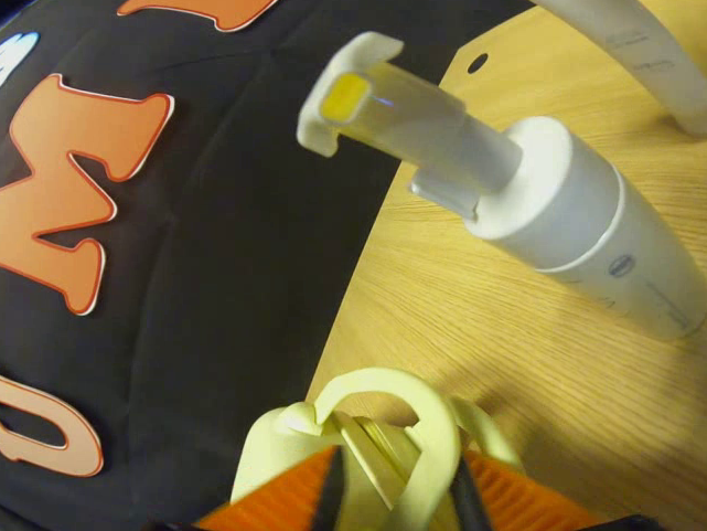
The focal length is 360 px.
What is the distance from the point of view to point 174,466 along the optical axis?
590mm

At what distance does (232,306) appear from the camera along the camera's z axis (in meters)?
0.608

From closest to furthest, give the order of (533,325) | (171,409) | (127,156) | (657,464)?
1. (657,464)
2. (533,325)
3. (127,156)
4. (171,409)

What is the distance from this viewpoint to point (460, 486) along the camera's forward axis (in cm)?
9.2

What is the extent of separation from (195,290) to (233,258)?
0.302 ft

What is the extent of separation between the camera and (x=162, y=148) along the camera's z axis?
50.1cm

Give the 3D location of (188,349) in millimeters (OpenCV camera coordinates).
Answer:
(-310, 165, 586)

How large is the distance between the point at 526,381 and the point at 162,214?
0.573 m

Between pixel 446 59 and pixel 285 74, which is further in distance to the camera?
pixel 446 59

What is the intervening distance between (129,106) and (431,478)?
684mm

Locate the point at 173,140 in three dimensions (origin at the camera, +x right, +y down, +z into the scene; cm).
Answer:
(-30.2, -24.4, 50.5)

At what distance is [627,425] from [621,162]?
0.831ft

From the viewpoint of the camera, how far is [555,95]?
1.173 feet

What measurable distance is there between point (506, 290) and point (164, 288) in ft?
1.731

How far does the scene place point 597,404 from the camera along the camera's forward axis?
0.619 feet

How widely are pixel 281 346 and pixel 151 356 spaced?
10.17 inches

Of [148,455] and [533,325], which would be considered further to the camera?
[148,455]

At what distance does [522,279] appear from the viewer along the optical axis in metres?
0.317

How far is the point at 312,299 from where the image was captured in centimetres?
67.1

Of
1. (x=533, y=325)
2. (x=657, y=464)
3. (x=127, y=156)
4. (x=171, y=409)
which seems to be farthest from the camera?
(x=171, y=409)

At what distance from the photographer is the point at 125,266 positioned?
20.04 inches

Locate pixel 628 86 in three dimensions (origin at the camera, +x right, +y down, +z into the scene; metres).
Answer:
(0.277, -0.234, 0.244)
